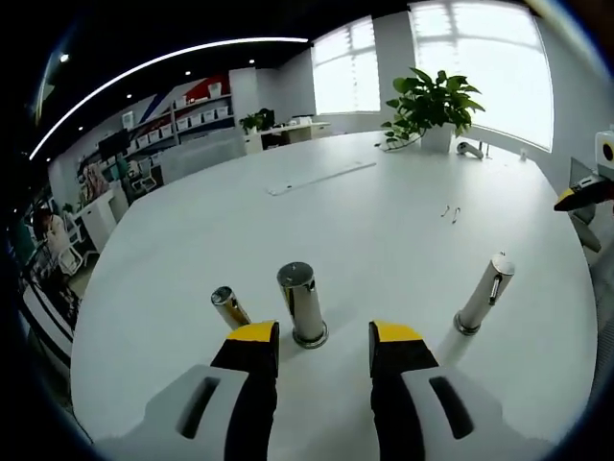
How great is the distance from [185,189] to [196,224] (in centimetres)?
33.2

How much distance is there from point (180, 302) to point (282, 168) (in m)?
0.458

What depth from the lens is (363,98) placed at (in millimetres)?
2714

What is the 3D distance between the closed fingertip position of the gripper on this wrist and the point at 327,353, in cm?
2.6

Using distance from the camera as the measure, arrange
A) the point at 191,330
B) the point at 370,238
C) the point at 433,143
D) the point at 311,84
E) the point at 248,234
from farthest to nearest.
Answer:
the point at 311,84, the point at 433,143, the point at 248,234, the point at 370,238, the point at 191,330

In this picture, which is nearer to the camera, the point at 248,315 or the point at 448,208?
the point at 248,315

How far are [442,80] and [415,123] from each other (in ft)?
0.842

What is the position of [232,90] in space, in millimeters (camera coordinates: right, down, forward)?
(-2136, -3483, 3655)

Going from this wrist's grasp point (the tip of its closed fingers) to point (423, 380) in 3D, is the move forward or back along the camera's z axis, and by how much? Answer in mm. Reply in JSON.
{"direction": "back", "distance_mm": 64}

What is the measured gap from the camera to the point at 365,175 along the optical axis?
16.88 inches

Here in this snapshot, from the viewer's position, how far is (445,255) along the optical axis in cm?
19.2

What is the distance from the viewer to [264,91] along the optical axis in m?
4.119

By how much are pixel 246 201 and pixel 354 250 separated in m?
0.247

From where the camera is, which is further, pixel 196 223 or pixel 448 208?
pixel 196 223

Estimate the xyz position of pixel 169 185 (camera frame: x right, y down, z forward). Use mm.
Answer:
(-621, -200, 643)

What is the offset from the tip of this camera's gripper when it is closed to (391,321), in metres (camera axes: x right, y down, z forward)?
(0.051, 0.008, 0.024)

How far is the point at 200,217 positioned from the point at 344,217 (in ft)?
0.875

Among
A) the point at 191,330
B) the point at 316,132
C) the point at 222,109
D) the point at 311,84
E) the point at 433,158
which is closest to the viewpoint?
the point at 191,330

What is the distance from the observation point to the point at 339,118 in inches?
125.39

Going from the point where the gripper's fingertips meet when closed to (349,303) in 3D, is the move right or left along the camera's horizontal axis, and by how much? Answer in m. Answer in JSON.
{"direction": "right", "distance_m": 0.020}

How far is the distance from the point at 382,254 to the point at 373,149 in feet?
1.940

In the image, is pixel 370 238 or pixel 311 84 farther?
pixel 311 84

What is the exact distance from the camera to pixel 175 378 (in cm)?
9.7

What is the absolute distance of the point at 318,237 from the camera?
9.59 inches

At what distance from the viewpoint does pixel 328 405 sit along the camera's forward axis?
9.1cm

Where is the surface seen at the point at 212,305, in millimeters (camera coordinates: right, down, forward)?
(-103, 68, 164)

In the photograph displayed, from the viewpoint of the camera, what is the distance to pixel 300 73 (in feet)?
11.311
